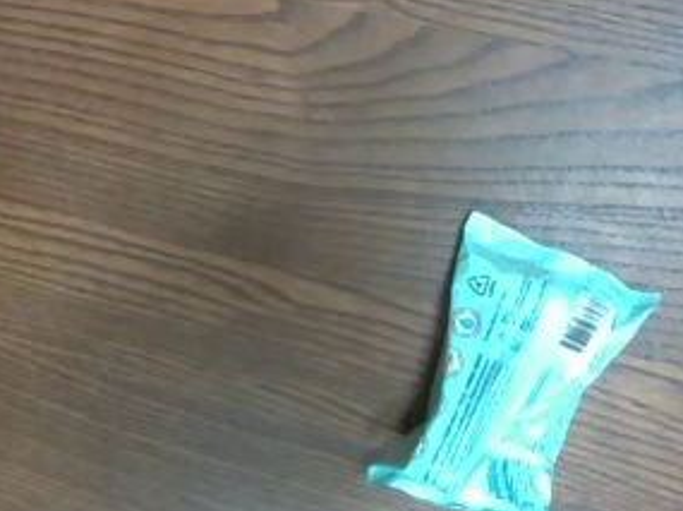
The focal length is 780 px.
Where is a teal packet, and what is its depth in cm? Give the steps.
Pixel: (545, 315)
Endpoints: (448, 507), (567, 252)
Apparent size = √((567 - 448)² + (507 - 252)²) = 281 px
True size ≈ 12.2 cm
Distance = focal length · true size / apparent size = 780 · 12.2 / 281 = 33.9 cm
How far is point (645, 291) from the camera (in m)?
0.339
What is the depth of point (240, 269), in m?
0.373
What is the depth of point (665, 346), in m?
0.341
